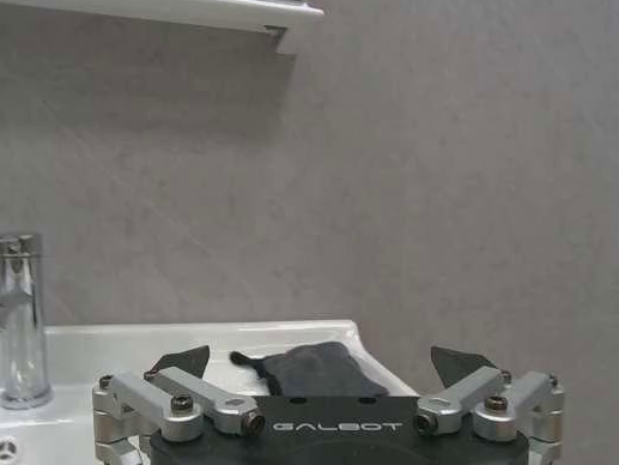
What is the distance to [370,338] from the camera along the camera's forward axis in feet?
2.070

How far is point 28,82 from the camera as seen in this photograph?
531mm

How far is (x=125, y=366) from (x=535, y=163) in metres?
0.609

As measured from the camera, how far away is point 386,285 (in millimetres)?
631

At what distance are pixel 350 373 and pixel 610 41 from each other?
0.606 meters

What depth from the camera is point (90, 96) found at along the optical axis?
542mm

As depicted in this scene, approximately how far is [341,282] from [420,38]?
1.099 feet

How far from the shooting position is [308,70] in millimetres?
593

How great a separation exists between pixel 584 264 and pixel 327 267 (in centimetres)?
38.7

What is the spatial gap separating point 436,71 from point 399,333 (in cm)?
35.5

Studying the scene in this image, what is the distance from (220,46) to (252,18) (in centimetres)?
9.2

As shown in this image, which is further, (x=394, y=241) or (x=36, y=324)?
(x=394, y=241)

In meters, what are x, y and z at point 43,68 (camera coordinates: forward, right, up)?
(0.531, -0.304, 0.187)

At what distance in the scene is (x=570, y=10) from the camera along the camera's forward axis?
0.668m

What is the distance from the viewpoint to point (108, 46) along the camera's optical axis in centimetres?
54.2

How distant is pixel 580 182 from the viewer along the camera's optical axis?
2.235 ft

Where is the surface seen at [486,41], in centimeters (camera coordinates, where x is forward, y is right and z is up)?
(64.2, 23.9, 25.8)

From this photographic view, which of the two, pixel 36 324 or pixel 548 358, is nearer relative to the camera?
pixel 36 324

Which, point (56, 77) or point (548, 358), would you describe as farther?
point (548, 358)

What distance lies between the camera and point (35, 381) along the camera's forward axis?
484 mm

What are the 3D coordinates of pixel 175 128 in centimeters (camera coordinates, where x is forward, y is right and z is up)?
(56.4, -16.2, 12.5)
